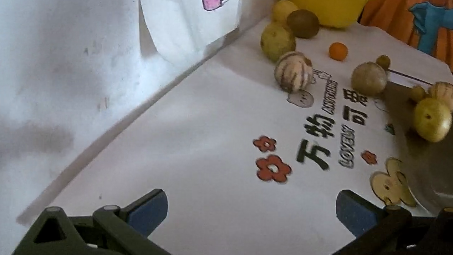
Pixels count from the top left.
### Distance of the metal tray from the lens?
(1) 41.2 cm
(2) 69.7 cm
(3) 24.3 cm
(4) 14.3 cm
3

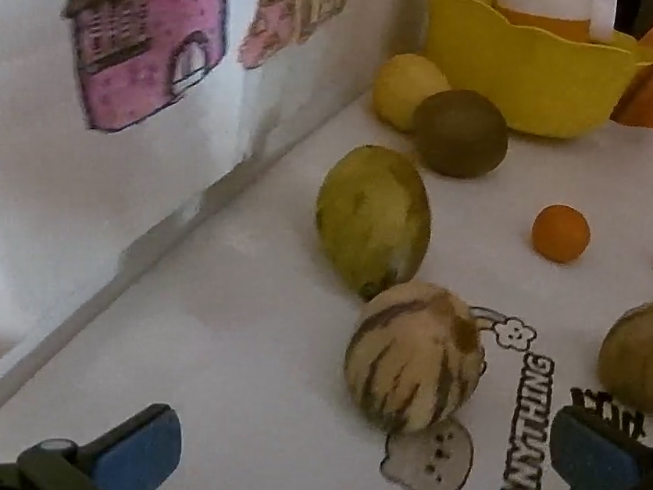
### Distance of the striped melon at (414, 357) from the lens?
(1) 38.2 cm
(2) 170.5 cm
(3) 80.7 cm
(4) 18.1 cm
4

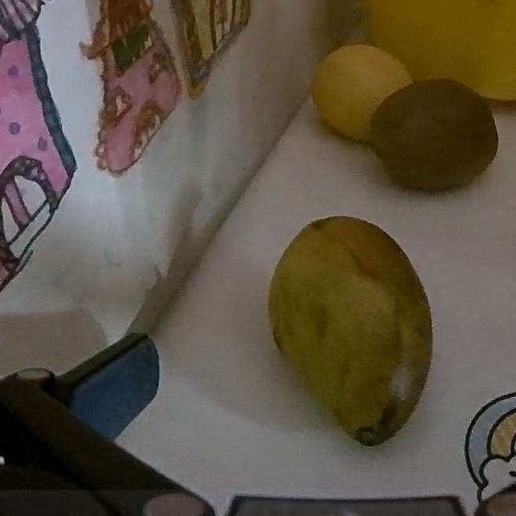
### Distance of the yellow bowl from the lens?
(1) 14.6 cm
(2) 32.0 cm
2

